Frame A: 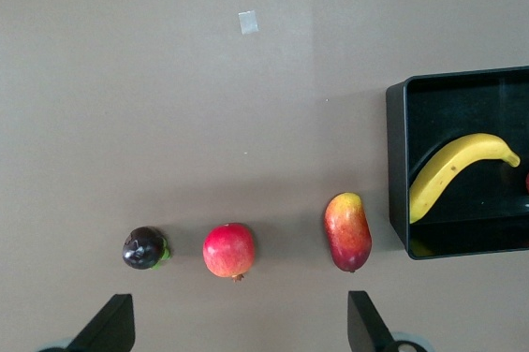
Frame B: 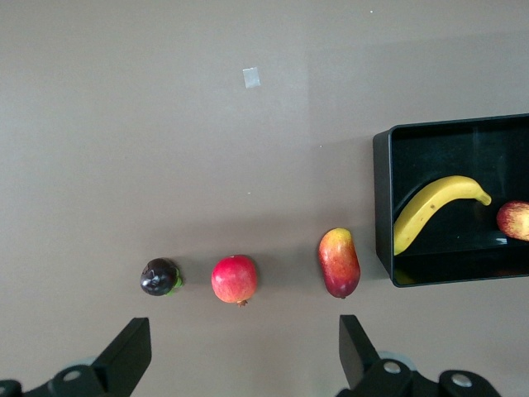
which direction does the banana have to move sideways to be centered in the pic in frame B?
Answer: left
